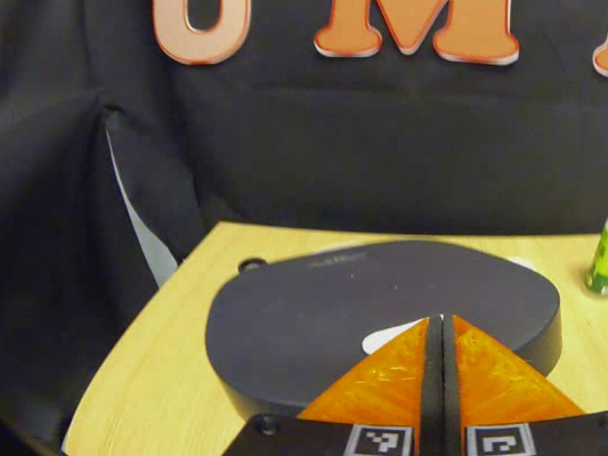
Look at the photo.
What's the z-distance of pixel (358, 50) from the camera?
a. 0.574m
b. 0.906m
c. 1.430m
a.
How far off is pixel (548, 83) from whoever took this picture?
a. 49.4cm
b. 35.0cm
a.
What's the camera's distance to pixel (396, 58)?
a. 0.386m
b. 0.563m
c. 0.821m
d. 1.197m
b.
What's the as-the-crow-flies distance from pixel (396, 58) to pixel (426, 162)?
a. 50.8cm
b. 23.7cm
b.
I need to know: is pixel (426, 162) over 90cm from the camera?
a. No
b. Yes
a.
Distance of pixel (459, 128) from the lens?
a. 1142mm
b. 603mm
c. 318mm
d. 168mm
b.
